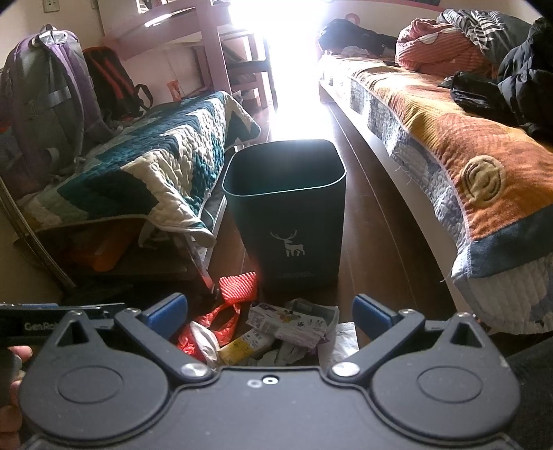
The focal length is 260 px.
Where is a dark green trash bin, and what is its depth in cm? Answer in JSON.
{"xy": [292, 230], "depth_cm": 42.4}
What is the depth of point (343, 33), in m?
1.18
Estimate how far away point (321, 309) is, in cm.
47.5
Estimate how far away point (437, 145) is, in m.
0.33
